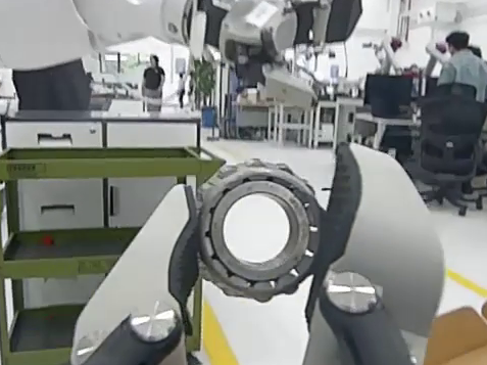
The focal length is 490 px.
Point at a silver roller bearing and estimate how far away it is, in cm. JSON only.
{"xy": [263, 280], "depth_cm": 11.8}
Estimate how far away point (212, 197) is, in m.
0.119
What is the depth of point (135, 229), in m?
1.798
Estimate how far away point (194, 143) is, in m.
1.811
